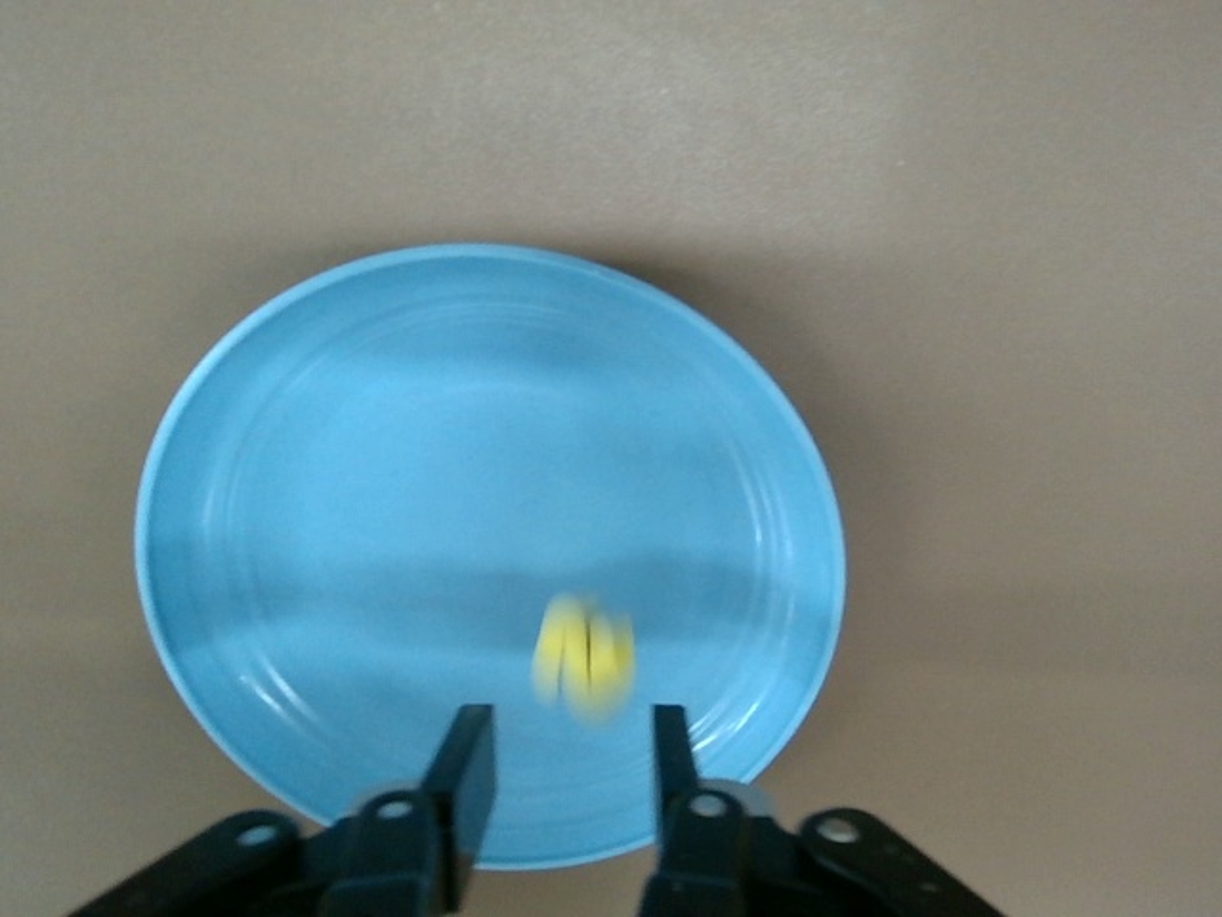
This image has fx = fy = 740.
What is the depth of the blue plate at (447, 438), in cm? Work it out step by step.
Physical size ≈ 19.4 cm
Edge pixels: (147, 458), (833, 644)
Size in the image = √((833 - 147)² + (644 - 458)²) = 711 px
Distance = focal length · physical size / size in the image = 740 · 19.4 / 711 = 20.2 cm
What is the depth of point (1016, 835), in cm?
27.5
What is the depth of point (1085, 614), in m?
0.243
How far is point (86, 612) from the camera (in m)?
0.236
